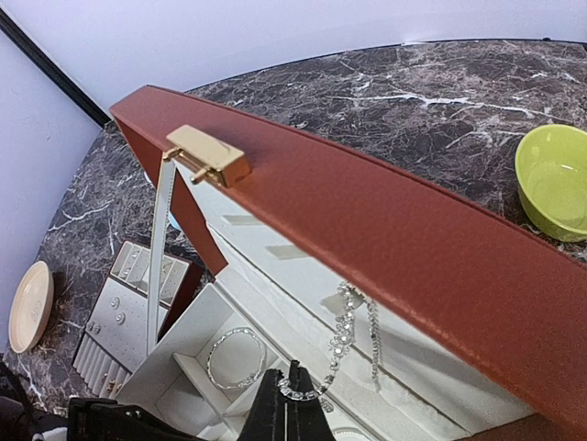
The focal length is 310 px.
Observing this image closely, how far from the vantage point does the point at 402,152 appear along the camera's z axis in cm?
32.6

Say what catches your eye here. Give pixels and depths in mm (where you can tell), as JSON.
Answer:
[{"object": "cream slotted tray", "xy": [129, 308], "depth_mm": 349}, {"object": "sparkly chain", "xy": [341, 333]}, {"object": "lid", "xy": [385, 221], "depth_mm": 60}, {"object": "green bowl", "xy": [555, 179], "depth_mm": 223}]

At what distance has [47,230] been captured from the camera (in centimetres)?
67.2

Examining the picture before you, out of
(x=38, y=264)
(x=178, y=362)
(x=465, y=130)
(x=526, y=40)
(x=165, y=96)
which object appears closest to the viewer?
(x=165, y=96)

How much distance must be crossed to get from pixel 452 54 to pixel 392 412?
0.451 meters

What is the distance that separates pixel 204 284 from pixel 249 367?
0.113 m

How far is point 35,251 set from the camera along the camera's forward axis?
63.8 centimetres

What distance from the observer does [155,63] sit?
0.604 m

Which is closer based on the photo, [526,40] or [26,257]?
[526,40]

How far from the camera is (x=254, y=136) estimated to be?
0.087m

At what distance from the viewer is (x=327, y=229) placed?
0.207 ft

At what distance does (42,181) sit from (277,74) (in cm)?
66.5

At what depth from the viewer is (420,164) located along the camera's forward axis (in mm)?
308

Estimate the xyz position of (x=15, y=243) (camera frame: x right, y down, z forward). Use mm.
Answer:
(-678, 55, 585)

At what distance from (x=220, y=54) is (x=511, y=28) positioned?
21.06 inches

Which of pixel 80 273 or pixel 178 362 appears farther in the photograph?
pixel 80 273

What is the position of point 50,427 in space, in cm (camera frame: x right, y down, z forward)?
(-17.2, 15.1, 15.1)

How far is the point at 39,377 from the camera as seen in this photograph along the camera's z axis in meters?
0.397
